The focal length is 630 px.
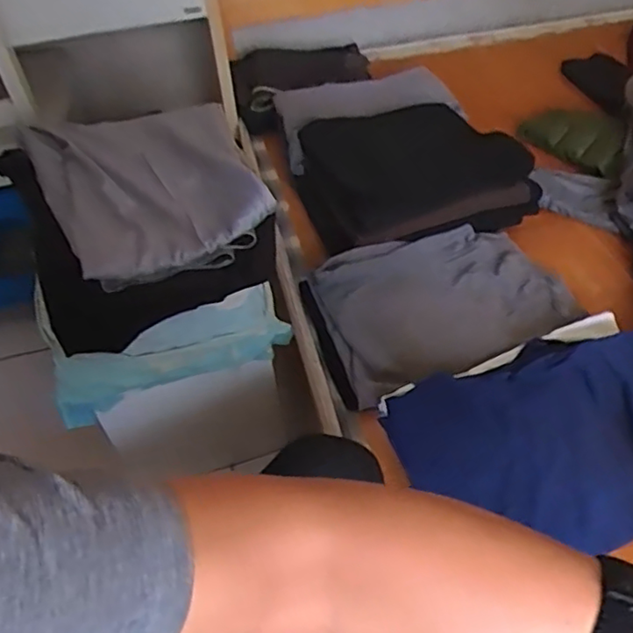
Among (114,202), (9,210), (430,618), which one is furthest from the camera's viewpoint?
(9,210)

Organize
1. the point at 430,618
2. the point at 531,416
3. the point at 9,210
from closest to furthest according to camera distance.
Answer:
1. the point at 430,618
2. the point at 531,416
3. the point at 9,210

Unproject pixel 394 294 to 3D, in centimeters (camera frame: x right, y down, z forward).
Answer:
(11.8, -3.4, 94.7)

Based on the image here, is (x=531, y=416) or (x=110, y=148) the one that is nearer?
(x=531, y=416)

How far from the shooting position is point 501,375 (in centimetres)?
79.1

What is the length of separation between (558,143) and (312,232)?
20.98 inches

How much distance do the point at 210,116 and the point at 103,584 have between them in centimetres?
79.3

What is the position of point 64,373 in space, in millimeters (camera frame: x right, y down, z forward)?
(-344, 77, 856)

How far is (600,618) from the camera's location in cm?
30.0

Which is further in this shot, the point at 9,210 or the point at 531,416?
the point at 9,210

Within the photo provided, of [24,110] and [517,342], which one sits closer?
[517,342]

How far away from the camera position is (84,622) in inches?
9.87

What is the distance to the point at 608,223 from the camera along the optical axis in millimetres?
1089

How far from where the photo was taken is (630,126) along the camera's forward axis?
1177mm

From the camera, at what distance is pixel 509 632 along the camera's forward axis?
0.305 m

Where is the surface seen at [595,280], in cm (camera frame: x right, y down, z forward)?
(47.2, -6.0, 106.1)

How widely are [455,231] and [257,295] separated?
1.178 ft

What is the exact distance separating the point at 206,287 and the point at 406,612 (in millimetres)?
794

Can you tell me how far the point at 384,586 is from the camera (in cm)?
31.4

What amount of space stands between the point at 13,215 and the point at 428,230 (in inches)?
31.71

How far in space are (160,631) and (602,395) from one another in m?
0.619

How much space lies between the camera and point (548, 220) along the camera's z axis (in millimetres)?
1138

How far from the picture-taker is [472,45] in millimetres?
1611
